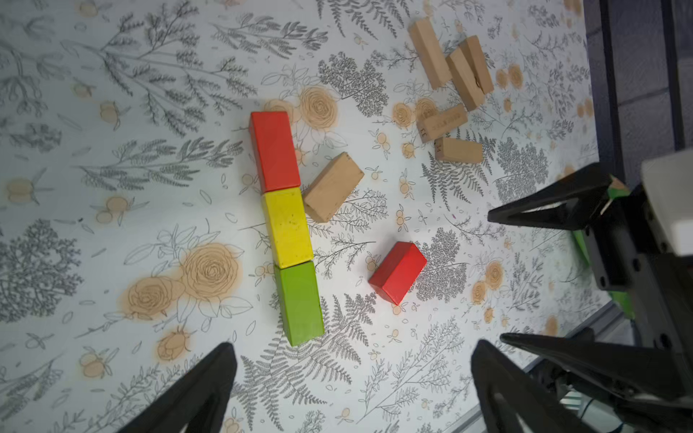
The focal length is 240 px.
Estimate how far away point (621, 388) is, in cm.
13.7
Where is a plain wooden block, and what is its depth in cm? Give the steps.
Position in the image: (332, 186)
Edges: (308, 214), (355, 162)
Span in the image = √((355 − 308)² + (214 − 162)²) = 70 px
Real span ≈ 6.3 cm
Distance = focal length × real span ÷ span in the image = 240 × 6.3 ÷ 70 = 21.6 cm
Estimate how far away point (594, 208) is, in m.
0.181
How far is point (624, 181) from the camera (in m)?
0.553
